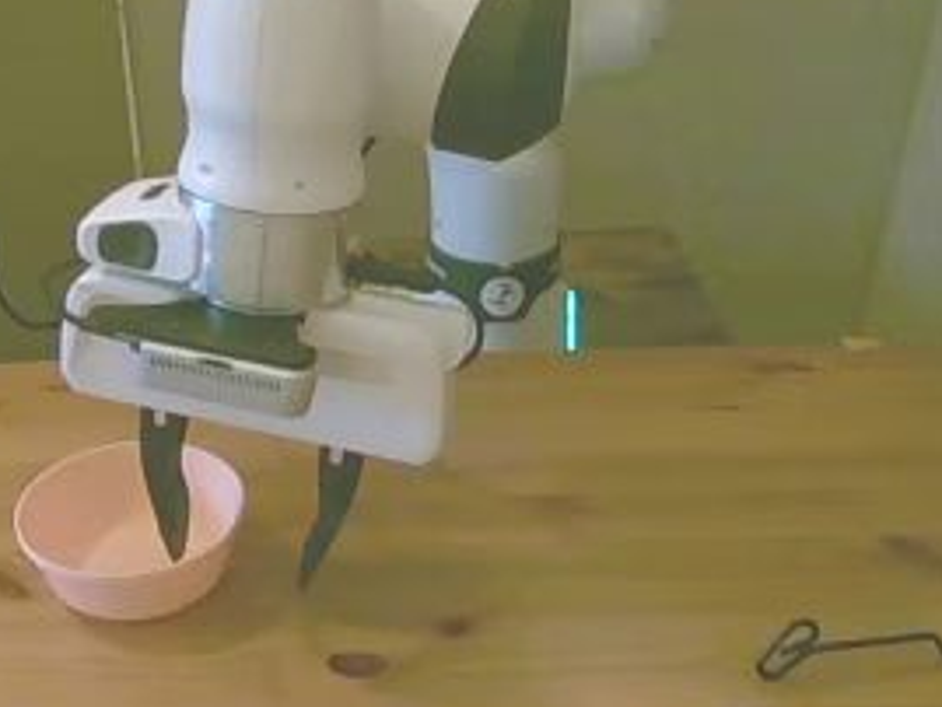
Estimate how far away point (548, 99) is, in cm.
64.9
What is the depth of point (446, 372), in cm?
65.5
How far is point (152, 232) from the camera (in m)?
0.638
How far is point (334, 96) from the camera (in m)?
0.589
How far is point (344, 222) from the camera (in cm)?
62.9
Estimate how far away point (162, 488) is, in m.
0.734
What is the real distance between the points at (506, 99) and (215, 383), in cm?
19.3
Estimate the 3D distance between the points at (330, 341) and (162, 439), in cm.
11.5
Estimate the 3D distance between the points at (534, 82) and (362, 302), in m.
0.128
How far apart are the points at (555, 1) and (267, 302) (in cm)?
19.1
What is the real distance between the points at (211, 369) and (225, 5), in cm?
18.1
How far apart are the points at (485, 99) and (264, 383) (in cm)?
16.9
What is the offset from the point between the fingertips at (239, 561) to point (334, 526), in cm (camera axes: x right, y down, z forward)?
5.0, -2.1, -4.2
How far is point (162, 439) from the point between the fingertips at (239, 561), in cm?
8.5
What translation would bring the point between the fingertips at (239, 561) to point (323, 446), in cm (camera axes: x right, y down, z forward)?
4.4, -6.2, -6.3
